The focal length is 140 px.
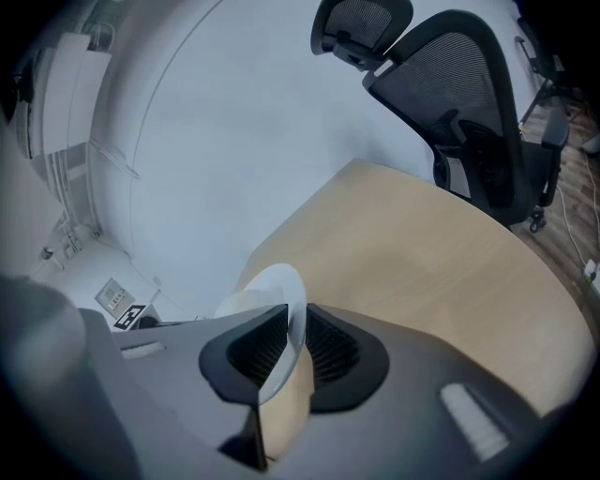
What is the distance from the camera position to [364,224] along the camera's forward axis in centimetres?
31.9

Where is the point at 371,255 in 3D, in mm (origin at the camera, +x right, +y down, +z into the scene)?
(138, 35, 250)

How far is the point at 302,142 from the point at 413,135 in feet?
1.900

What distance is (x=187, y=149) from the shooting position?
66.8cm

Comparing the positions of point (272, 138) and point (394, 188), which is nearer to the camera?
point (394, 188)

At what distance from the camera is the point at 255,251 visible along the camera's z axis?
3.174 feet

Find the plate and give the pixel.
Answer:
(272,286)

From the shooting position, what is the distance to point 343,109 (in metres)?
0.511

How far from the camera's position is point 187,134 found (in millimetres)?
618

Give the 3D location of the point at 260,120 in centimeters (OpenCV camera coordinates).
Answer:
(-19.2, -58.2, 57.9)

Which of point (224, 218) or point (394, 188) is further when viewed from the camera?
point (224, 218)

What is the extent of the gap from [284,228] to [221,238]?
0.561 m

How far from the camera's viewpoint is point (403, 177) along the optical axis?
298mm

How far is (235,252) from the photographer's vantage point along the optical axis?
106.7 cm

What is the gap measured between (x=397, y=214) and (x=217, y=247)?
119.9 cm

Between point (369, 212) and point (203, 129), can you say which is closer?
point (369, 212)

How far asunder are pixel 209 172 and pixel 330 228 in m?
0.805

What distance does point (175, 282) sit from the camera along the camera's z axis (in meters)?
1.526
